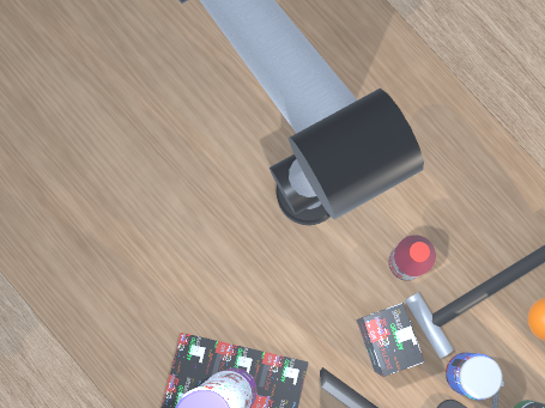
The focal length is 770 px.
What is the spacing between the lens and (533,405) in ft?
3.780

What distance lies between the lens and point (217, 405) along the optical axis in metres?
0.865

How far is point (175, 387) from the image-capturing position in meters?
1.248

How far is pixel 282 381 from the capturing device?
124.0 centimetres

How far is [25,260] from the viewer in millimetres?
1308

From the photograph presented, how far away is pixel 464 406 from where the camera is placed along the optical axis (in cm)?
121.8

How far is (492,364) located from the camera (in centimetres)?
111.6

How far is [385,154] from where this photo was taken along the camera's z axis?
62.6 cm

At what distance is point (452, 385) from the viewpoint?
1196 mm

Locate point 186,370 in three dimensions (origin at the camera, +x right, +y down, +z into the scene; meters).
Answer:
(-0.137, 0.267, 1.252)
